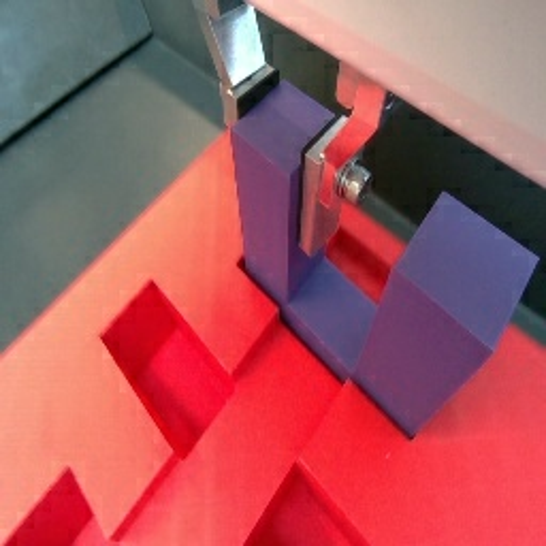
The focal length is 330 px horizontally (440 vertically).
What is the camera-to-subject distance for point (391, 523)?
124mm

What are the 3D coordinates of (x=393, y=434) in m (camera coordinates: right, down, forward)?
(0.052, 0.050, 0.137)

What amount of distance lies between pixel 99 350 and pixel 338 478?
120 mm

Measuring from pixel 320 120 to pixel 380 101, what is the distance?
3.2cm

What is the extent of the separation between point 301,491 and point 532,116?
0.158m

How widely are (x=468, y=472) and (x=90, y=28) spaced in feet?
1.416

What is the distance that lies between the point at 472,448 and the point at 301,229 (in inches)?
3.76

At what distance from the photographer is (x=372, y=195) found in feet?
0.845

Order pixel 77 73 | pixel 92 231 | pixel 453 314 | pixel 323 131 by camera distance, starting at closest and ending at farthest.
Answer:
1. pixel 453 314
2. pixel 323 131
3. pixel 92 231
4. pixel 77 73

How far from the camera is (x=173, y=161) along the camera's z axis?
29.4 cm

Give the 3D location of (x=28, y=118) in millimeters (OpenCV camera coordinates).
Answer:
(-238, -116, 329)

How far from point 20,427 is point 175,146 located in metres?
0.207

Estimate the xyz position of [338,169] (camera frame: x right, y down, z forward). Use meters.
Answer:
(0.023, -0.025, 0.108)

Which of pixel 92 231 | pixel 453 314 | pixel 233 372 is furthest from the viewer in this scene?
pixel 92 231

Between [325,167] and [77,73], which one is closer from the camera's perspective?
[325,167]

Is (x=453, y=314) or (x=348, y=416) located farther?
(x=348, y=416)

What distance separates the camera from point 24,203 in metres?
0.287

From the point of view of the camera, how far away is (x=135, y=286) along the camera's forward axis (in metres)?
0.178

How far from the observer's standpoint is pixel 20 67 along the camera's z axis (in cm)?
32.5

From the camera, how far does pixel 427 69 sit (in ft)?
0.212

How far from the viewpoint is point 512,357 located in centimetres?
14.6

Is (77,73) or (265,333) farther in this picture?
(77,73)

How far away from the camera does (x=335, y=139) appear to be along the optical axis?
111 millimetres
